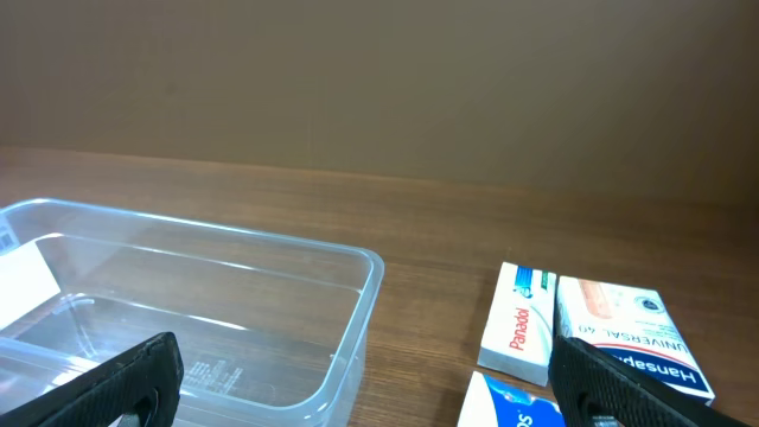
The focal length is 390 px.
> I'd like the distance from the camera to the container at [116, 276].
33.7 cm.
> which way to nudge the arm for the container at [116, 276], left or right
Left.
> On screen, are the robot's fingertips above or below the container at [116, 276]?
Below.
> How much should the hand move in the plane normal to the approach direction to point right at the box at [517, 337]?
Right: 10.8 cm, down: 13.9 cm.
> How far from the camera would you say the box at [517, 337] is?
29.5 cm.
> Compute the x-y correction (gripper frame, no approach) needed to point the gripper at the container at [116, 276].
Left: 23.1 cm, down: 12.1 cm.
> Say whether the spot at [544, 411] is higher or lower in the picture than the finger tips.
Lower.
